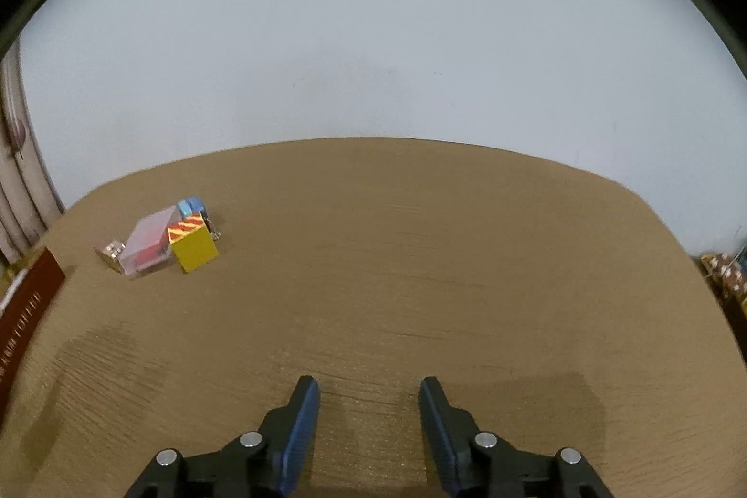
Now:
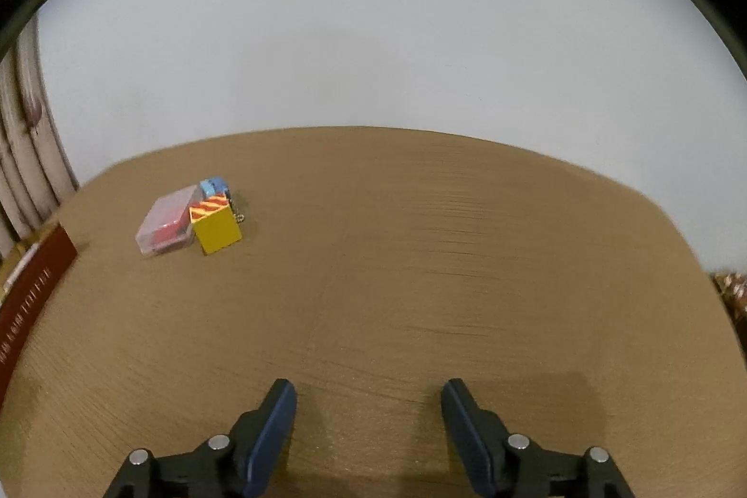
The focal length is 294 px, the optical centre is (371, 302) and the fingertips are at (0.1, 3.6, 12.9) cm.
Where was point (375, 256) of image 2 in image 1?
[356, 267]
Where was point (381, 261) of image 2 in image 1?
[361, 272]
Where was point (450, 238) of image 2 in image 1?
[428, 243]
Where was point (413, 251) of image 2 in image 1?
[392, 259]
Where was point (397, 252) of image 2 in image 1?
[376, 262]
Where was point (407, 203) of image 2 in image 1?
[384, 213]
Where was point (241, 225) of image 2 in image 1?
[218, 242]
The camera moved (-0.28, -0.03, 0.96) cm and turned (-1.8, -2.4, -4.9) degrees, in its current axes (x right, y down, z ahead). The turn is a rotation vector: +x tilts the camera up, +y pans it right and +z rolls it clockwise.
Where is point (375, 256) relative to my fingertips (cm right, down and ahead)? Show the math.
Match in image 1: (356, 267)
Lens distortion: small
Corrected for the turn = (356, 267) rotated by (1.8, 2.4, 4.9) degrees = (372, 257)
Parallax in x = 372 − 375 = -3 px, too small to triangulate
Depth by eye ≈ 19.2 cm
Right of the camera = (x − centre x) × depth ÷ focal length = (375 − 371) × 19.2 ÷ 294 = 0.3 cm
Down from the camera = (y − centre y) × depth ÷ focal length = (256 − 302) × 19.2 ÷ 294 = -3.0 cm
Offset = (right, down, depth) − fingertips = (0.3, -3.0, 19.2) − (0.1, 3.6, 12.9) = (0.2, -6.6, 6.3) cm
Is that point where the fingertips would close? no
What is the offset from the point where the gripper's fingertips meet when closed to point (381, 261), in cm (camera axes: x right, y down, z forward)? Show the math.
Match in image 1: (361, 272)
Lens distortion: small
Corrected for the turn = (361, 272) rotated by (1.8, 2.4, 4.9) degrees = (376, 262)
Parallax in x = 376 − 381 = -5 px, too small to triangulate
Depth by eye ≈ 18.8 cm
Right of the camera = (x − centre x) × depth ÷ focal length = (381 − 371) × 18.8 ÷ 294 = 0.6 cm
Down from the camera = (y − centre y) × depth ÷ focal length = (261 − 302) × 18.8 ÷ 294 = -2.6 cm
Offset = (right, down, depth) − fingertips = (0.6, -2.6, 18.8) − (0.1, 3.6, 12.9) = (0.5, -6.2, 5.9) cm
Is that point where the fingertips would close? no
